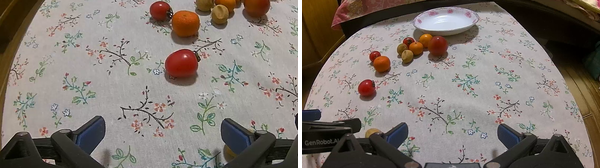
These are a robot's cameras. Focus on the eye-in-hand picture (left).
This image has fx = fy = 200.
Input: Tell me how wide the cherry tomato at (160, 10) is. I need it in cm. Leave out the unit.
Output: 3.0
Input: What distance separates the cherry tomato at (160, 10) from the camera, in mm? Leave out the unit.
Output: 255
